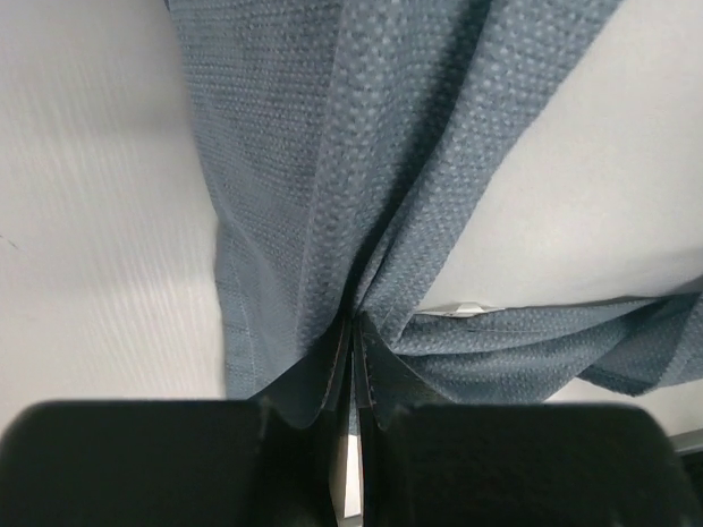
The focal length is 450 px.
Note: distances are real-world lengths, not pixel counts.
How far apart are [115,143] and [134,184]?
0.83 inches

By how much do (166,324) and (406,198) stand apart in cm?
19.3

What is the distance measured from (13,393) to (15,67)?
0.587 ft

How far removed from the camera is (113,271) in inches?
9.53

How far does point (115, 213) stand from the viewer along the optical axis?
0.231 m

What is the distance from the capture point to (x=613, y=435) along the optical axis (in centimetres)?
3.2

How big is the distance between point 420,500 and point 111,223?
0.794 feet

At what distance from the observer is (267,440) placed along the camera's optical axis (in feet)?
0.132

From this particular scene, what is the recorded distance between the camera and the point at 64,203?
22.3 centimetres

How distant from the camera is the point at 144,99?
0.702ft

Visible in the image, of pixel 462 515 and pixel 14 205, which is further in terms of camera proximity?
pixel 14 205

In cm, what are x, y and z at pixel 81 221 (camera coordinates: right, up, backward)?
(-13.9, 2.1, -22.8)

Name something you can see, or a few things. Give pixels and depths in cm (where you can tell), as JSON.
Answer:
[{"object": "pillowcase", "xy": [331, 163], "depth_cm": 10.4}, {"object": "bare pillow", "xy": [581, 196]}]

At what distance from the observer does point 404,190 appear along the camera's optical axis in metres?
0.127

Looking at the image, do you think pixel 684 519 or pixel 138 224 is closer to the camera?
pixel 684 519

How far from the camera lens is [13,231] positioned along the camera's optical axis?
223mm

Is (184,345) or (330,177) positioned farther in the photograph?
(184,345)

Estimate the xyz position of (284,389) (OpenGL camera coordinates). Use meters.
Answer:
(-0.013, -0.024, -0.084)
